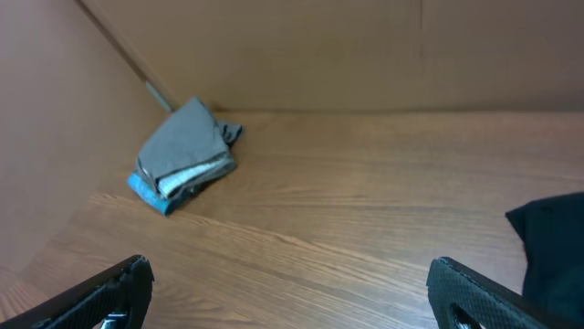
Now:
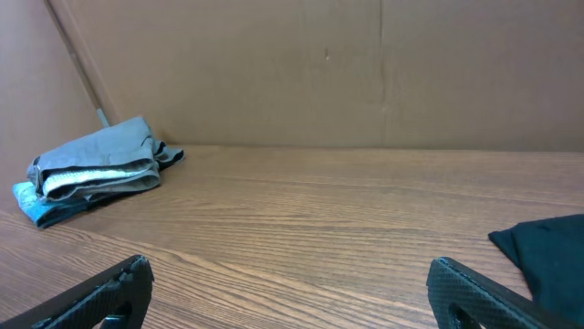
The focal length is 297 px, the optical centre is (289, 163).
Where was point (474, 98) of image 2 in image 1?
[510, 72]
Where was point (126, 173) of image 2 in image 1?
[211, 164]
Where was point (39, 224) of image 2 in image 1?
[166, 214]
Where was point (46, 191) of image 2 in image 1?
[163, 193]
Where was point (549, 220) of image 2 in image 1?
[554, 200]
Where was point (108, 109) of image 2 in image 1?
[155, 82]
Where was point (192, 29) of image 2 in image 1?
[232, 22]
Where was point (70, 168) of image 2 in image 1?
[172, 172]
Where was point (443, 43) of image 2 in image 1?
[484, 29]
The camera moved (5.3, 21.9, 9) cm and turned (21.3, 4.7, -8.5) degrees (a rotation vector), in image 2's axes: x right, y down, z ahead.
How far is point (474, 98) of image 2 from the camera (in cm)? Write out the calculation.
Match in image 1: (510, 72)
Lens distortion: small
Corrected for the turn = (510, 72) rotated by (-21.3, -4.7, 8.5) degrees = (472, 216)
Shift in y = 216 - 98 = 118 px
Pixels from centre = 216 - 163 = 53 px
Depth = (focal length × move down - pixels from centre × move ahead) / shift = (297 × 21.9 - 53 × 9) / 118 = (6504.3 - 477) / 118 = 6027.3 / 118 = 51.1 cm
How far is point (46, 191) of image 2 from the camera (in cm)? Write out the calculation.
Match in image 1: (163, 193)
Lens distortion: small
Corrected for the turn = (163, 193) rotated by (-21.3, -4.7, 8.5) degrees = (105, 293)
Shift in y = 293 - 191 = 102 px
Pixels from centre = 293 - 163 = 130 px
Depth = (focal length × move down - pixels from centre × move ahead) / shift = (297 × 21.9 - 130 × 9) / 102 = (6504.3 - 1170) / 102 = 5334.3 / 102 = 52.3 cm
